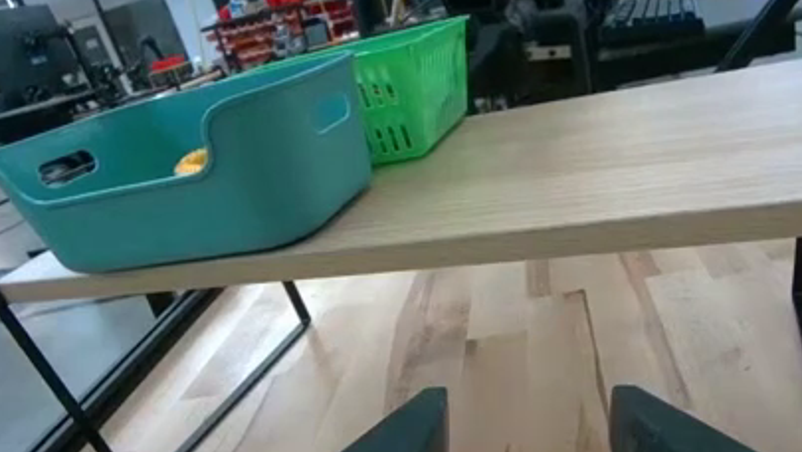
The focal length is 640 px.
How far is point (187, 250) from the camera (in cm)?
27.9
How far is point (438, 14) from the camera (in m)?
0.557
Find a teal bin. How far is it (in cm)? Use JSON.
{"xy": [119, 215], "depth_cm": 28.1}
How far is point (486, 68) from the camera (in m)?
0.514
